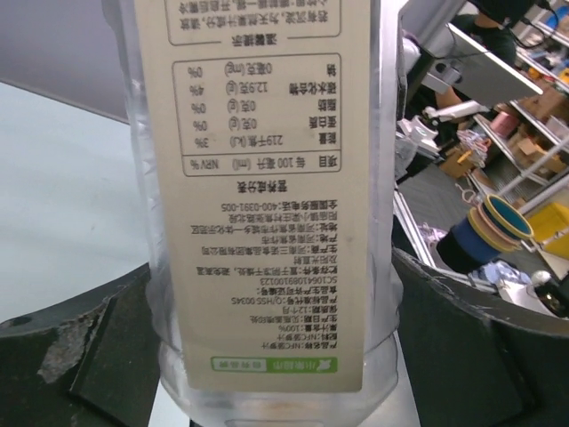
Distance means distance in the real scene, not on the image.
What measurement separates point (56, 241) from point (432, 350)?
509mm

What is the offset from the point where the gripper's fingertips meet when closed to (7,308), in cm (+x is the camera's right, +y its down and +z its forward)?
(-31.2, 8.5, 23.6)

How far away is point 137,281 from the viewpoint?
108 mm

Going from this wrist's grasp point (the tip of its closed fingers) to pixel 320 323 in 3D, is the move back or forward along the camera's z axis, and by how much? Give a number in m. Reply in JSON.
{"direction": "back", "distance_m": 0.059}

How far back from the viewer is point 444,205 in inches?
143.27

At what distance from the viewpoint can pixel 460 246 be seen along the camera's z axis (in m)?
1.69

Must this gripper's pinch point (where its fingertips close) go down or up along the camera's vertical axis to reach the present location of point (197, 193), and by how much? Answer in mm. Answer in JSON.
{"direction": "up", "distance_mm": 23}

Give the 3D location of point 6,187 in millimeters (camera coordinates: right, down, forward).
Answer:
(-392, -41, 480)

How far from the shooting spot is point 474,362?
6.9 cm

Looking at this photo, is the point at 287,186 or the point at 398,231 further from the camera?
the point at 398,231

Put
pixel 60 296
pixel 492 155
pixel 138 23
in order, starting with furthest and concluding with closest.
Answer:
pixel 492 155 → pixel 60 296 → pixel 138 23

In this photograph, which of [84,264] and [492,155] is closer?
[84,264]

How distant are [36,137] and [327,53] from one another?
2.126ft

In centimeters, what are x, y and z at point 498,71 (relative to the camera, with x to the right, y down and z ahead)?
(63.7, -43.7, 103.9)

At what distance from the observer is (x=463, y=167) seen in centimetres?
442.0

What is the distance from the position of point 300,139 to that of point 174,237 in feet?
0.13

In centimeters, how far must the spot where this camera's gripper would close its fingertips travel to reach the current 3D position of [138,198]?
49.6

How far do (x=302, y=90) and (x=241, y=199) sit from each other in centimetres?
2.8

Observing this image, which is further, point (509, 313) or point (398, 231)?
point (398, 231)

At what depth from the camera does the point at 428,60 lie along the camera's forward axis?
48.9cm

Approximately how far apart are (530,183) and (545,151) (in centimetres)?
39.9

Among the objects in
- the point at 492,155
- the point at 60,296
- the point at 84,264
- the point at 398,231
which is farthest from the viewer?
the point at 492,155

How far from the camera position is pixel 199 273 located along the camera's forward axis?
0.289 ft

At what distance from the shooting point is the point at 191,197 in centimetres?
8.3

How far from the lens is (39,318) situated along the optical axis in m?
0.08

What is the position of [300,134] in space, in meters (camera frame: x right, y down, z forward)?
(0.003, -0.018, 0.078)

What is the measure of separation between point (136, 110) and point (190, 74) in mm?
18
